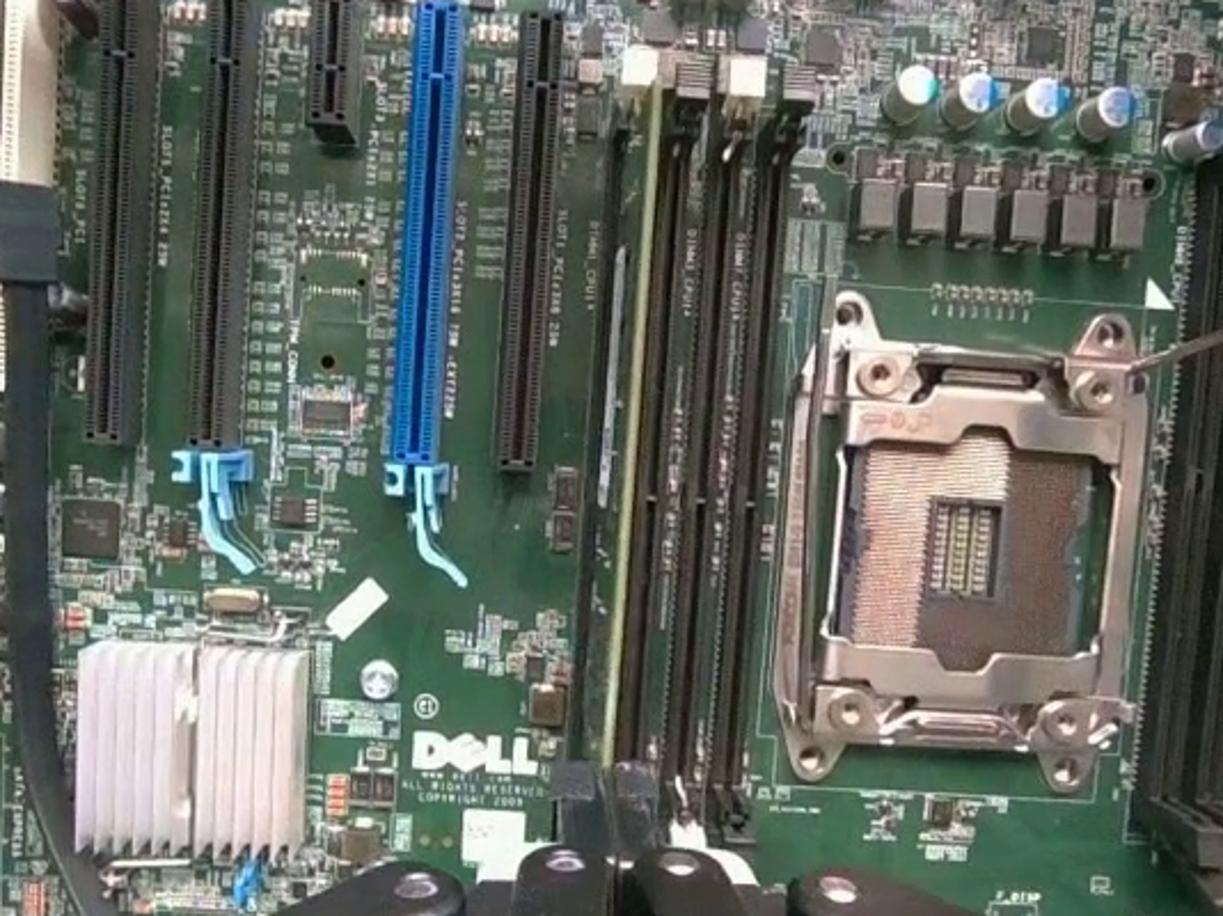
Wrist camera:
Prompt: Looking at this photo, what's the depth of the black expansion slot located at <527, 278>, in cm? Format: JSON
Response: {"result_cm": 18.3}

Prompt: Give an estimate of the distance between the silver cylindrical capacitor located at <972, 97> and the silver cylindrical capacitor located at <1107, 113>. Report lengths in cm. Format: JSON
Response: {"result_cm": 2.8}

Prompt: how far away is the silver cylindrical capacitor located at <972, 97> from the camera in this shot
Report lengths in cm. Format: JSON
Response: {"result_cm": 18.0}

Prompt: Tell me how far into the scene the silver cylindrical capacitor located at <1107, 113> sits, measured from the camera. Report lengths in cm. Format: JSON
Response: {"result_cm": 18.1}

